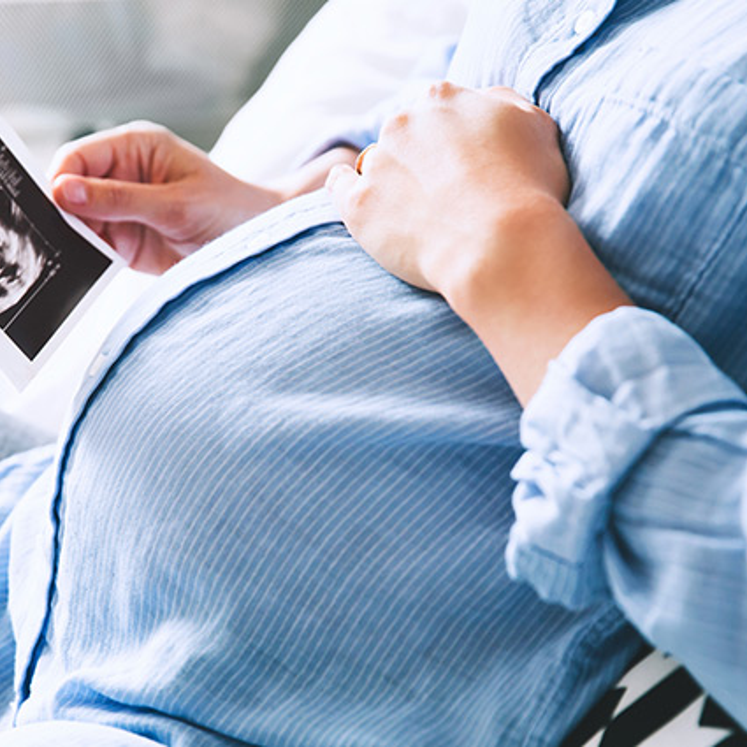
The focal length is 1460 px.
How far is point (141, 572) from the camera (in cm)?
58.2
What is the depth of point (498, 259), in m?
0.533
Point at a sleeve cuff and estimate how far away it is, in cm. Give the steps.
Location: (598, 442)
Opposite edges: (528, 582), (661, 319)
Apparent size = √((661 − 528)² + (582 − 319)²) = 295 px
Physical size ≈ 10.0 cm
Depth = focal length × physical size / apparent size = 1460 × 10.0 / 295 = 49.5 cm
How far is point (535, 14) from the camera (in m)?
0.619
